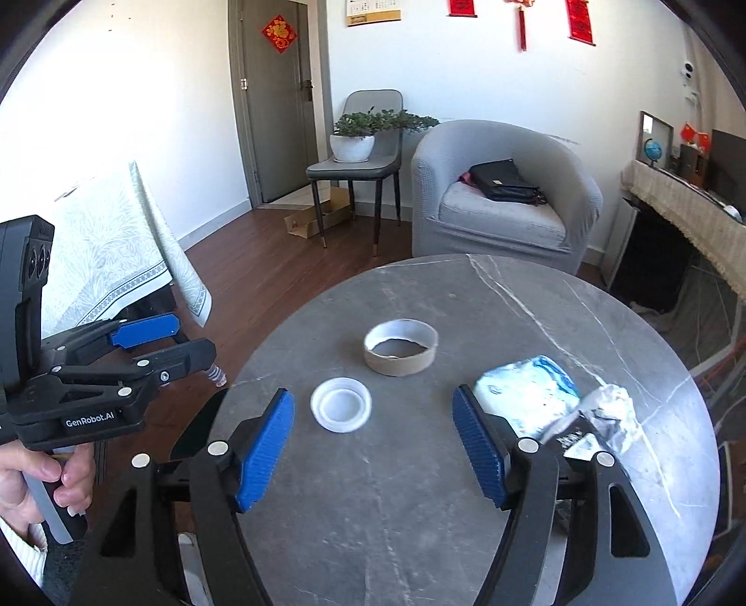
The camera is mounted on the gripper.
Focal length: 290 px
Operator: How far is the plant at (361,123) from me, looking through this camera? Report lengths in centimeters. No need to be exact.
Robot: roughly 104 centimeters
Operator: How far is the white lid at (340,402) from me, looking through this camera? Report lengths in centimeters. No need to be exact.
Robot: roughly 20 centimeters
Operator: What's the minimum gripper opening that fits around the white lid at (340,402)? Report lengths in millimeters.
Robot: roughly 43 millimeters
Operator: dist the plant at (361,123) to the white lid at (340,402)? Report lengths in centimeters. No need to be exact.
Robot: roughly 123 centimeters
